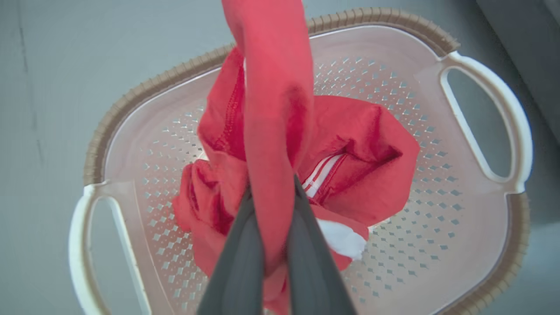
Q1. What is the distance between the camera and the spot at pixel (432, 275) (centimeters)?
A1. Roughly 16.6 centimeters.

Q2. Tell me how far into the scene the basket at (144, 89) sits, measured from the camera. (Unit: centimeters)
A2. Roughly 15.1 centimeters.

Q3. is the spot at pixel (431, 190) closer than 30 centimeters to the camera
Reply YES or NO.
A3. YES.

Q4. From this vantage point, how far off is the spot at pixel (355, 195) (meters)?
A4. Roughly 0.189 meters.

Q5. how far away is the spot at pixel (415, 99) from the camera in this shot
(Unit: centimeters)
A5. Roughly 19.8 centimeters.

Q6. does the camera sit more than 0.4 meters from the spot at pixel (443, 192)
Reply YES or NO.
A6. NO.

